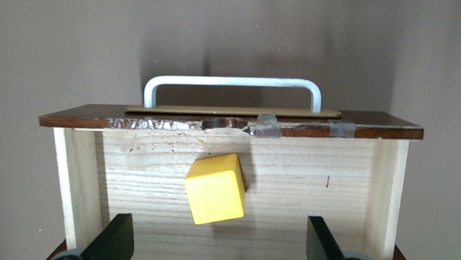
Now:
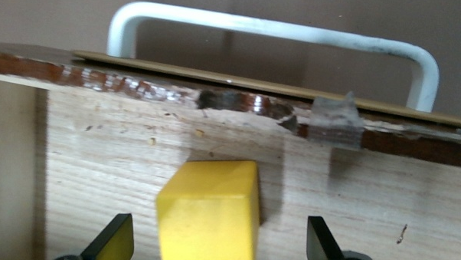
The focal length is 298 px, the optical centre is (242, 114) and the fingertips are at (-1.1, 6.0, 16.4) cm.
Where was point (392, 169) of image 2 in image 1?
[314, 144]
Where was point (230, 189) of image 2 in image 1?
[223, 170]
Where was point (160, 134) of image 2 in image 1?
[176, 146]
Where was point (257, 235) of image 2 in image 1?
[244, 196]
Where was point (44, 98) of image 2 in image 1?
[100, 136]
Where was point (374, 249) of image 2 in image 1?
[314, 193]
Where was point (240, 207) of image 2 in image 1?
[230, 177]
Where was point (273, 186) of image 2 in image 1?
[249, 166]
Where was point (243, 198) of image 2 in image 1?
[231, 172]
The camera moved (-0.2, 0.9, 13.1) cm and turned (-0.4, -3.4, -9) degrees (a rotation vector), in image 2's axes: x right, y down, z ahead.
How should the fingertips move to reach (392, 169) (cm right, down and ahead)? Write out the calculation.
Same point in image 1: (314, 144)
Lens distortion: small
With the camera's turn undone = (314, 144) rotated by (0.4, 3.4, 9) degrees = (327, 155)
Shift in x = 327 - 392 = -65 px
Pixels from centre = 327 - 242 = 85 px
Depth = (focal length × move right - pixels from centre × move ahead) / shift = (298 × (-0.2) - 85 × 13.1) / (-65) = (-59.6 - 1113.5) / (-65) = -1173.1 / (-65) = 18.0 cm
Right of the camera = (x - centre x) × depth / focal length = (392 - 242) × 18.0 / 298 = 9.1 cm
Down from the camera = (y - centre y) × depth / focal length = (169 - 114) × 18.0 / 298 = 3.3 cm
Offset = (right, down, depth) - fingertips = (9.1, 3.3, 18.0) - (-1.1, 6.0, 16.4) = (10.2, -2.7, 1.6) cm
If I closed now, would that point be between the fingertips? no
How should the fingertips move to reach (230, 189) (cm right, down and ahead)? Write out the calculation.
Same point in image 1: (223, 170)
Lens distortion: small, but the shift is too small to rely on once the turn is undone
Estimated depth ≈ 15.2 cm
Right of the camera = (x - centre x) × depth / focal length = (230 - 242) × 15.2 / 298 = -0.6 cm
Down from the camera = (y - centre y) × depth / focal length = (189 - 114) × 15.2 / 298 = 3.8 cm
Offset = (right, down, depth) - fingertips = (-0.6, 3.8, 15.2) - (-1.1, 6.0, 16.4) = (0.5, -2.2, -1.2) cm
If I closed now, would that point be between the fingertips? no
